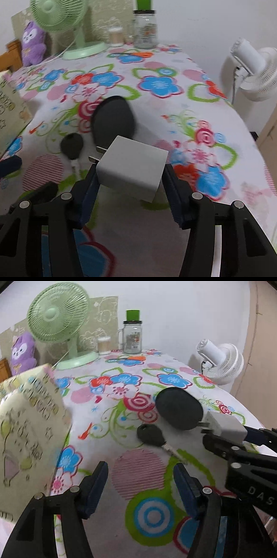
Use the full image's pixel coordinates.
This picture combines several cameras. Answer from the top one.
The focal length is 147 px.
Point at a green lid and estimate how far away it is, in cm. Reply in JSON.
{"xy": [144, 4], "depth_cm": 33.0}
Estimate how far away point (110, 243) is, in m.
0.09
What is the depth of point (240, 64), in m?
0.45
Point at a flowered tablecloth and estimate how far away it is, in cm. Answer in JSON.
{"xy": [157, 91], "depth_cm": 24.2}
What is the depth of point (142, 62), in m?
0.34
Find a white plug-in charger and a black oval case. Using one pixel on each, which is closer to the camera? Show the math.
White plug-in charger: at (133, 167), depth ≈ 9.9 cm
Black oval case: at (112, 119), depth ≈ 15.9 cm
Depths: 9.9 < 15.9
Answer: white plug-in charger
